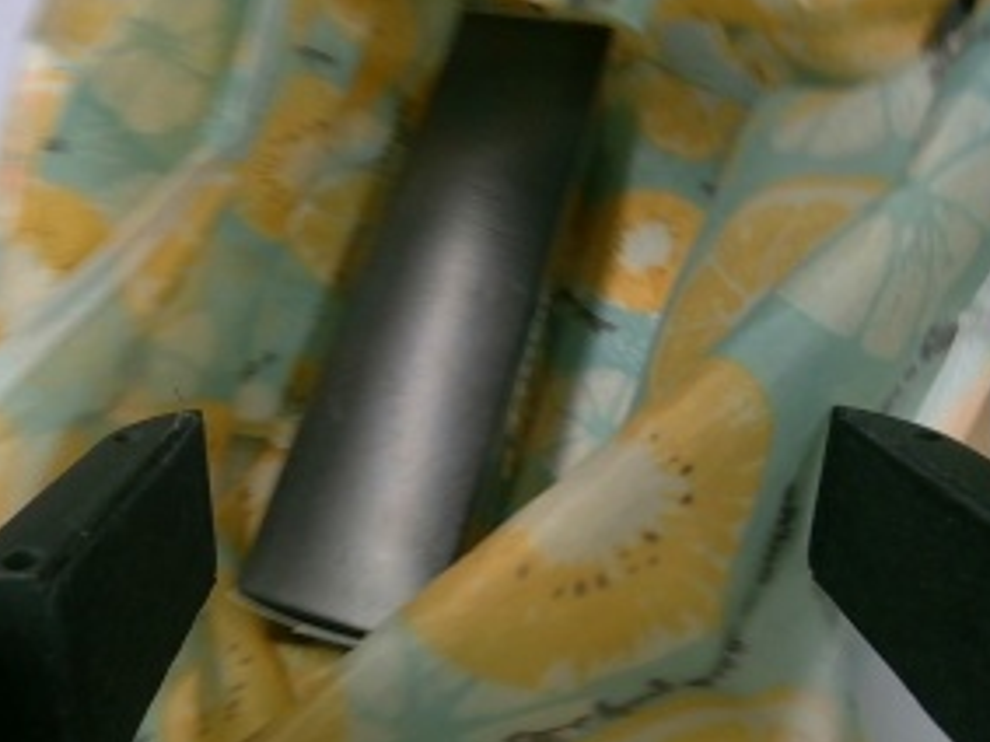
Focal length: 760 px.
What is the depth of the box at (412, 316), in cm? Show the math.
Actual size ≈ 5.0 cm
Edges: (346, 292), (523, 358)
Size in the image = √((523 - 346)² + (358 - 292)²) = 189 px
Distance from the camera = focal length × actual size / size in the image = 760 × 5.0 / 189 = 20.1 cm
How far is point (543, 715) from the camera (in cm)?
10.0
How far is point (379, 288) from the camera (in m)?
0.200
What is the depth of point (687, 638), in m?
0.100
